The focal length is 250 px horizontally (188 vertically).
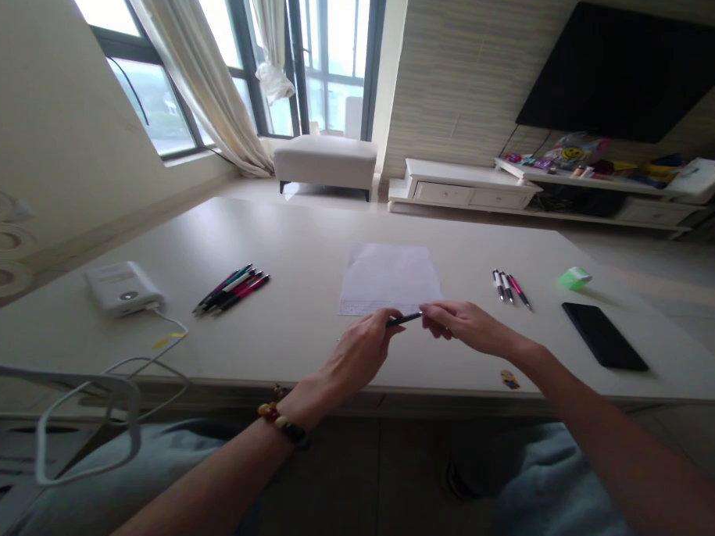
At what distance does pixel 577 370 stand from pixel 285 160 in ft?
6.153

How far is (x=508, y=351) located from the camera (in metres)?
0.243

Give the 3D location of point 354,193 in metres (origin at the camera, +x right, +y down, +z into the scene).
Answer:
(-0.013, -0.806, 1.998)

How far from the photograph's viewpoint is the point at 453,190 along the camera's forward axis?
5.028 ft

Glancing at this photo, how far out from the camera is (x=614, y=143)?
150.8 cm

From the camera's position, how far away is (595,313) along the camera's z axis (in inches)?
17.77

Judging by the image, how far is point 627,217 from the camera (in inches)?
66.11

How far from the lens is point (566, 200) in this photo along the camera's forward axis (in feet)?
5.440

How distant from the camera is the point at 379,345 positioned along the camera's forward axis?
29.1 cm

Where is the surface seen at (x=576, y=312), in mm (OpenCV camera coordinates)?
(451, 123, 457)

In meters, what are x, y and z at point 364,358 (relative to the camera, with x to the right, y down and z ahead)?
(0.010, 0.132, 0.279)

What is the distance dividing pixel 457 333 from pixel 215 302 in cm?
40.1

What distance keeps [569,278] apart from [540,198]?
62.23 inches

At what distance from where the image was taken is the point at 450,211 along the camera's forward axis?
1871 mm

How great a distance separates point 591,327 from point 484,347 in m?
0.362

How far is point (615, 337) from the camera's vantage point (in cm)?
40.7
